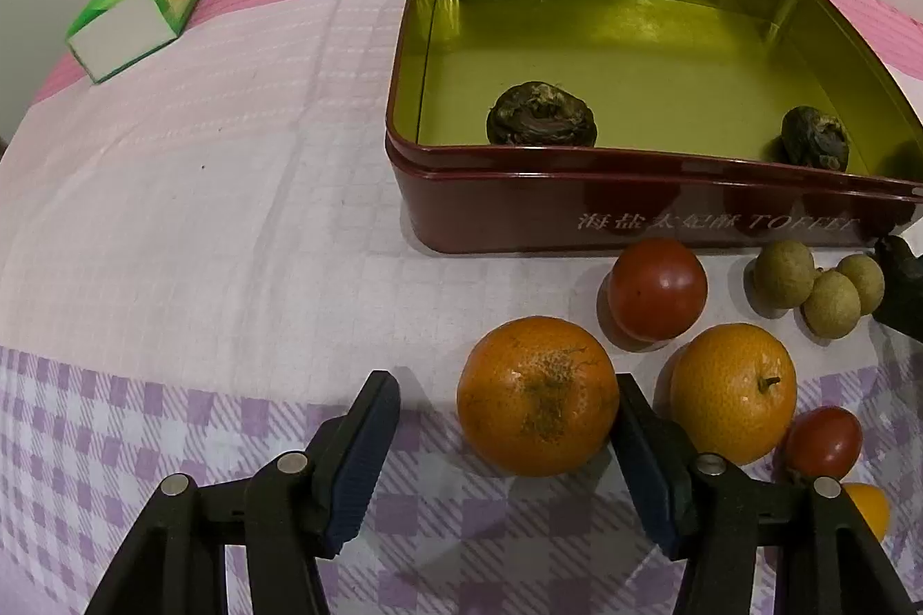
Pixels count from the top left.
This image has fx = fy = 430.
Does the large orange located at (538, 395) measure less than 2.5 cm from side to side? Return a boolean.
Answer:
False
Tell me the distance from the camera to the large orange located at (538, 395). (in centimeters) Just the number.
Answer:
9.2
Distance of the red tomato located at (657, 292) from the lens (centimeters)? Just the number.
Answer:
11.1
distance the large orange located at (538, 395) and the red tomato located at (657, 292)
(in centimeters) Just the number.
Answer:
4.5
